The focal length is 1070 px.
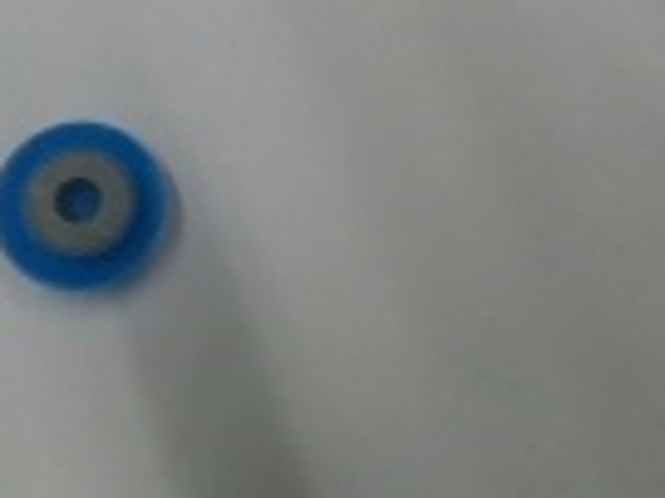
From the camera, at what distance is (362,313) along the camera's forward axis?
0.598 feet

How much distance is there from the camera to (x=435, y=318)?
0.183m

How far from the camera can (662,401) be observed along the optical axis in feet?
0.601

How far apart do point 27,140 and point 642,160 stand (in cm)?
10.7

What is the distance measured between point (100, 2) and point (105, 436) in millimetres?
78

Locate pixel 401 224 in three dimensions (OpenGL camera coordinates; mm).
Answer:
(11, 5, -187)

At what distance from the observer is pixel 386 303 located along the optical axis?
18.3 centimetres

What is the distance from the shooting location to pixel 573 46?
19.8 centimetres

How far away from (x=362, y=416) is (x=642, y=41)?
0.086 metres

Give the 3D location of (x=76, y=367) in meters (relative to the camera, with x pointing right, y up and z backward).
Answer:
(-0.043, -0.019, -0.176)

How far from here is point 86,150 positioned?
0.178m

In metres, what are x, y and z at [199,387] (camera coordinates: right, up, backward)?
(-0.022, -0.022, -0.177)

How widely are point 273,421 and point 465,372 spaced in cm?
3.3

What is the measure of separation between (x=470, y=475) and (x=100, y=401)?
6.0 cm

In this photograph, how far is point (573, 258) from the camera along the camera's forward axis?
188mm

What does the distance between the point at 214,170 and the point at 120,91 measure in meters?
0.023

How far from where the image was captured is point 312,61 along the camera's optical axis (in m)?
0.193

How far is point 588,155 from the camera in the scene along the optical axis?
0.633 ft
